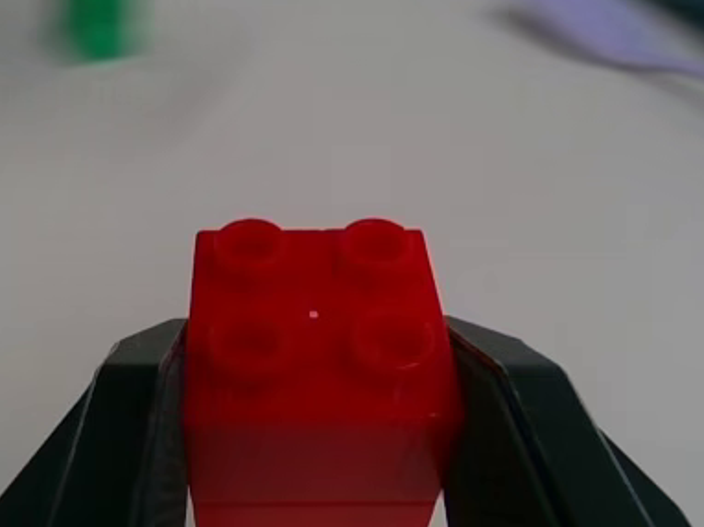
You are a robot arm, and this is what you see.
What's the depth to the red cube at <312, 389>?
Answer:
about 8.0 cm
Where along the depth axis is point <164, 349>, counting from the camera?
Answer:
about 7.7 cm
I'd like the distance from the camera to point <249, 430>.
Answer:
about 7.8 cm
